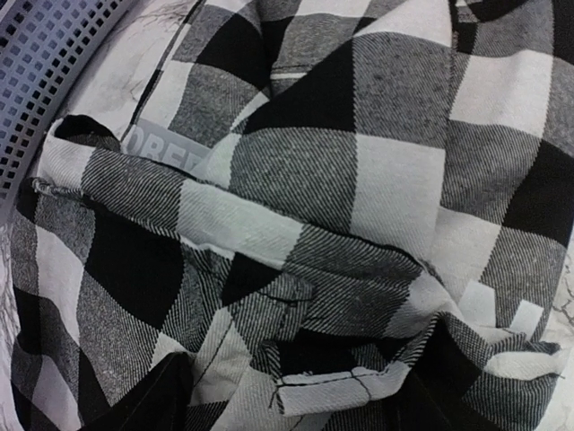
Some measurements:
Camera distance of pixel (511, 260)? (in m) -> 0.080 metres.
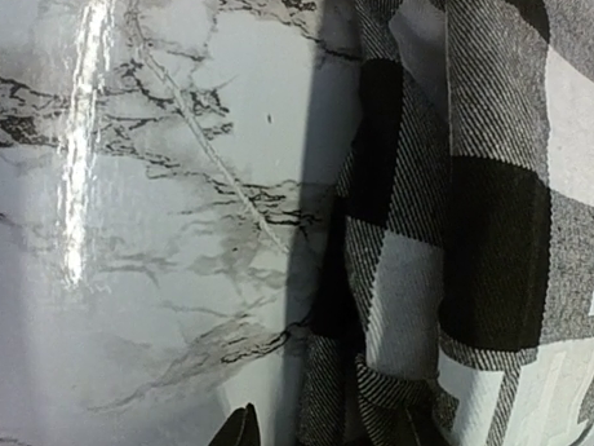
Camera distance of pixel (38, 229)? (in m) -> 0.077 metres.
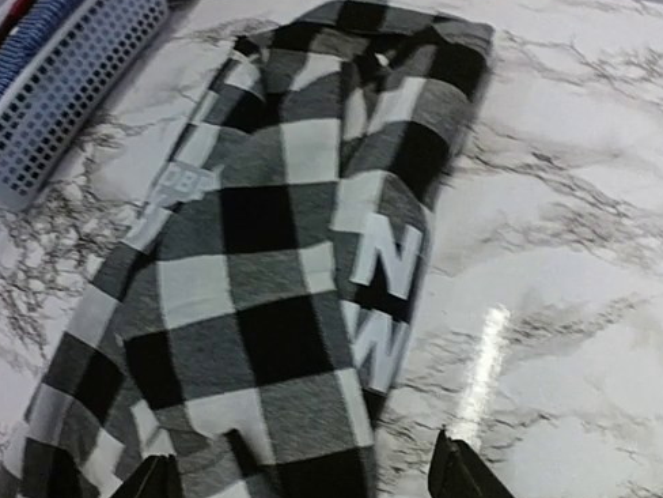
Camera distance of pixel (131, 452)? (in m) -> 0.229 metres.
